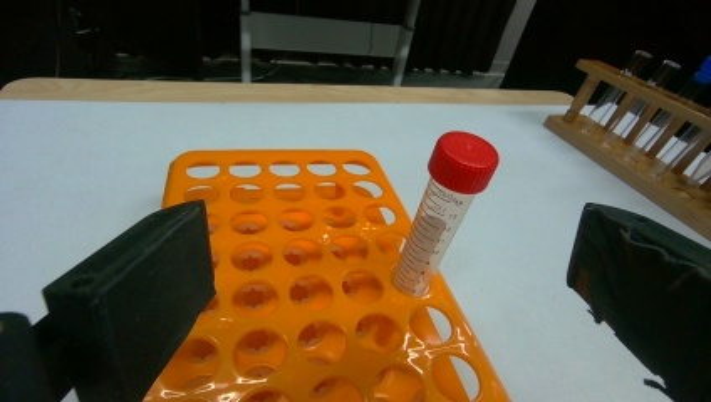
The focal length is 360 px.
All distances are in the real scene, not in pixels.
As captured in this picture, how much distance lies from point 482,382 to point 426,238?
56 millimetres

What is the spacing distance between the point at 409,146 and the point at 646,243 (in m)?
0.300

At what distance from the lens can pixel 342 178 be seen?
0.712 feet

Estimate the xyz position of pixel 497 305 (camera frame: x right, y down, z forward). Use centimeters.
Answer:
(8.8, 6.5, 22.4)

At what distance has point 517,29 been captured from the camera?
2.511 m

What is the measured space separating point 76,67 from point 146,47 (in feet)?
1.589

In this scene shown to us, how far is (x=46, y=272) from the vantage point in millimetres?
189

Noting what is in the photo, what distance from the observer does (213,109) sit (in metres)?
0.351

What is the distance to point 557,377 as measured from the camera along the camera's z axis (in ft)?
0.631

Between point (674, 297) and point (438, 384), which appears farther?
point (438, 384)

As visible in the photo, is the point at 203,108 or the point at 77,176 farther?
the point at 203,108

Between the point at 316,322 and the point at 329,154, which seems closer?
the point at 316,322

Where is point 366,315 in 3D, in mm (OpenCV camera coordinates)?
(5, 46, 146)

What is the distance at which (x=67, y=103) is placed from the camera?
0.315 meters

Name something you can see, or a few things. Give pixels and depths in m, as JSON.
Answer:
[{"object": "orange tube rack", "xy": [277, 252], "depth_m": 0.164}]

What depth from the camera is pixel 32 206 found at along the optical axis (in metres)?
0.220

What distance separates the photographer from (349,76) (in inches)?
83.95

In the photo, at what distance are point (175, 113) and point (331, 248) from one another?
0.810ft
